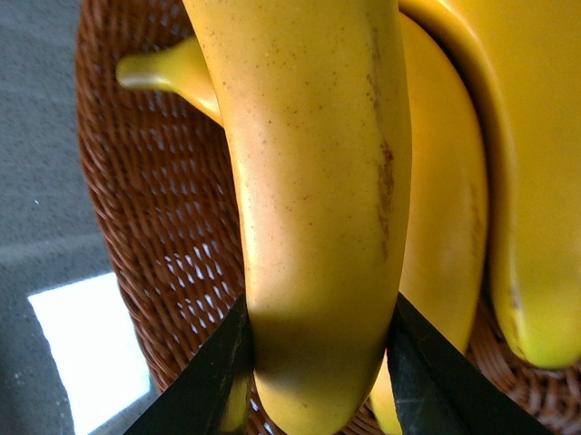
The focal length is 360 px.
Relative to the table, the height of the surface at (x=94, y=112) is 0.066 metres.
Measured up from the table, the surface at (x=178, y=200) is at 0.035 metres.
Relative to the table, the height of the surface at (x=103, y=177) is 0.065 metres.
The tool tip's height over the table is 0.093 metres.
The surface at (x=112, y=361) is 0.000 metres above the table.
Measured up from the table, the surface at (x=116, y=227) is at 0.065 metres.
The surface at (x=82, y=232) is 0.000 metres above the table.
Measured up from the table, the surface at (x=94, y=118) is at 0.066 metres.
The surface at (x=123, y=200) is 0.060 metres above the table.
